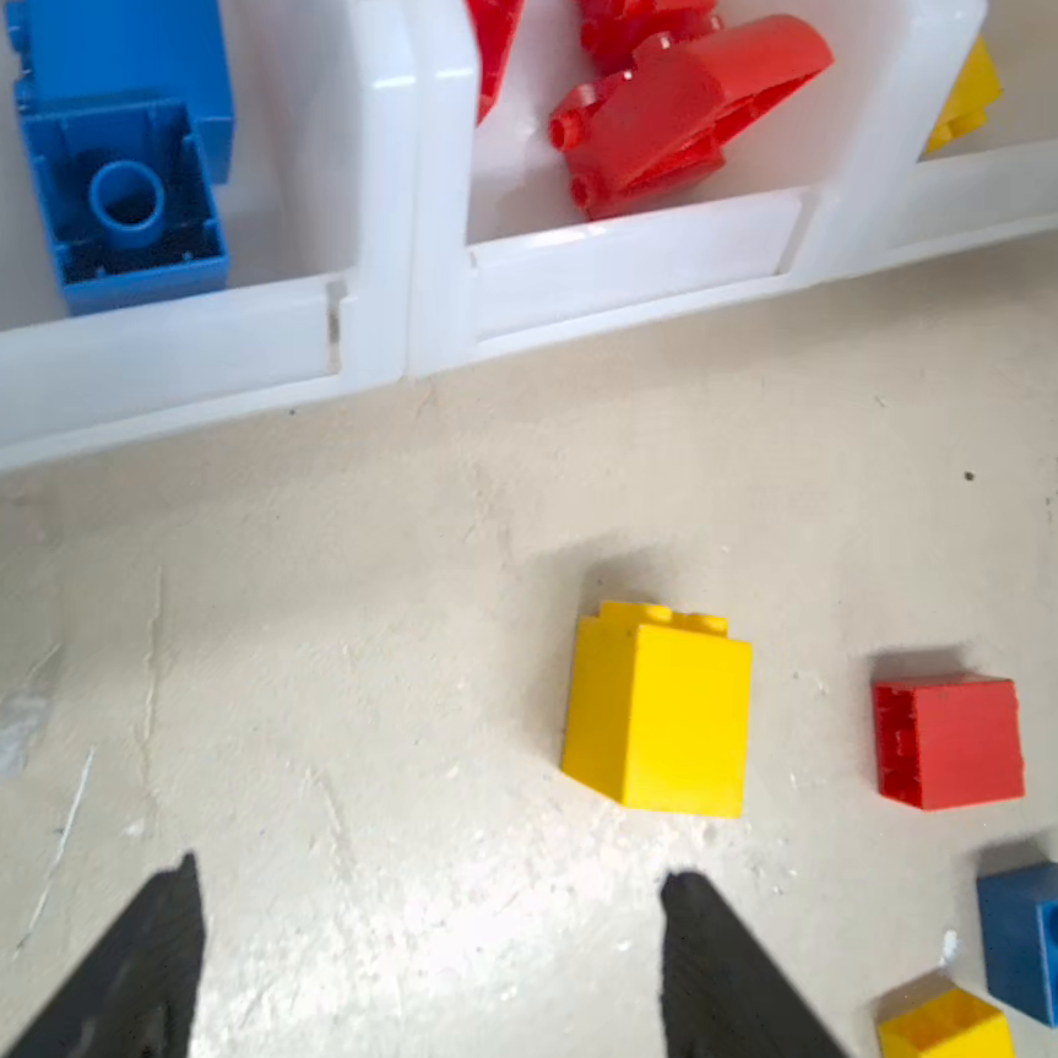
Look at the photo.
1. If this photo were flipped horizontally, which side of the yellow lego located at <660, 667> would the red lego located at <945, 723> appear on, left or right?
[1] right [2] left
[2]
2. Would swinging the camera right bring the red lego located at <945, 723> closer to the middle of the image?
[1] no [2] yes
[2]
